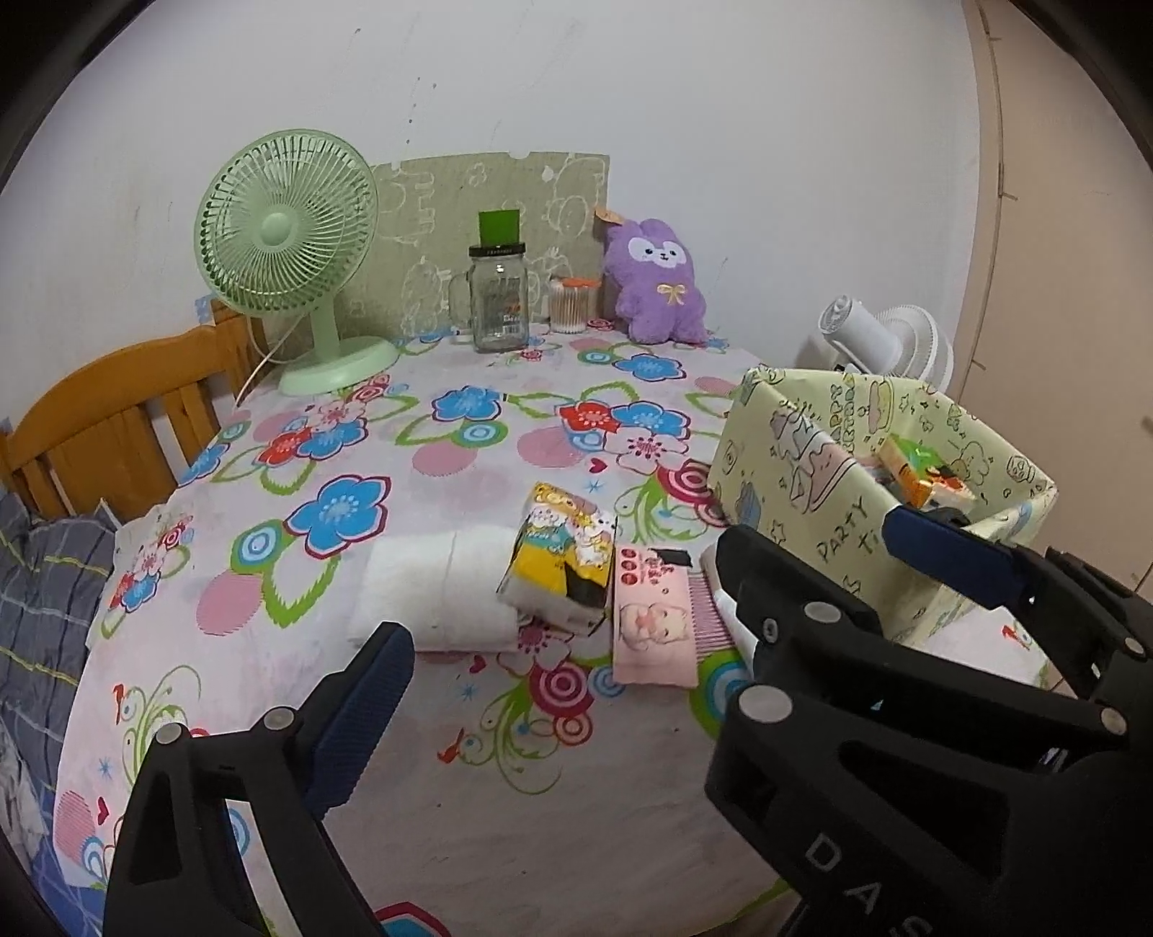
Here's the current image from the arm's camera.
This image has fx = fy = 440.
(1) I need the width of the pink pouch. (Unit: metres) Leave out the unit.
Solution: 0.039
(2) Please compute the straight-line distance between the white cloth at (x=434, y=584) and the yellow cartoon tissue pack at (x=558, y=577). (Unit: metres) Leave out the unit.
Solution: 0.064
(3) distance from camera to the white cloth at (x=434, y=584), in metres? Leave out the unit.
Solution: 0.209
